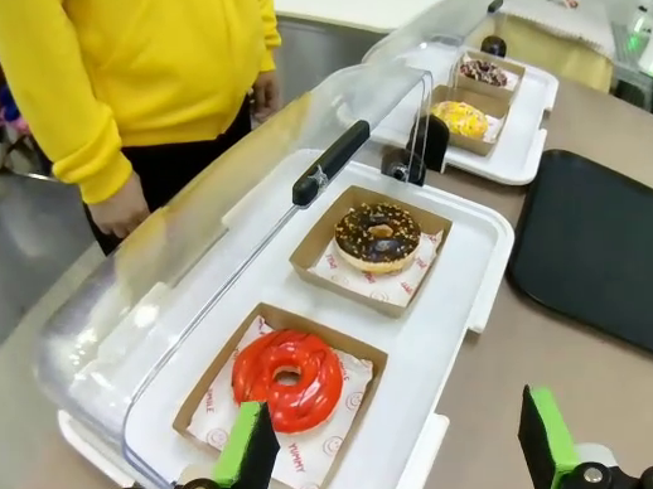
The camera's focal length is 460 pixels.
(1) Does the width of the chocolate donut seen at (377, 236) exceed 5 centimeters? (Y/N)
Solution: Y
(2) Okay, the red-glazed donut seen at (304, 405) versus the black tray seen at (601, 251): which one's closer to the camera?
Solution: the red-glazed donut
